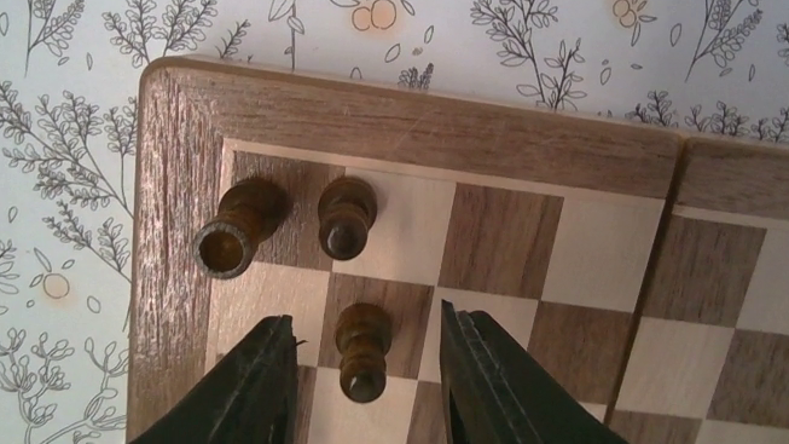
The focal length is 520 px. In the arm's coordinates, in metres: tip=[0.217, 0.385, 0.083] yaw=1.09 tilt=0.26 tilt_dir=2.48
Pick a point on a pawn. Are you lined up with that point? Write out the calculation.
Pawn: at (365, 323)
Where the gripper would land: (374, 248)
Gap right in the image ≈ -0.003 m
Gap up in the image ≈ -0.018 m
Image right, in the arm's axes = (cos(yaw), sin(yaw)) = (cos(1.09), sin(1.09)) = (0.462, 0.887)
Image up, in the arm's axes = (-sin(yaw), cos(yaw)) = (-0.887, 0.462)
Move = gap right × image right + gap up × image up = -0.003 × (0.462, 0.887) + (-0.018) × (-0.887, 0.462) = (0.015, -0.011) m
Goal = tip + move = (0.217, 0.385) + (0.015, -0.011) = (0.232, 0.374) m
Length of the move = √(0.015² + (-0.011)²) = 0.019 m
Lined up (within 0.02 m)? 0.019 < 0.02, so yes
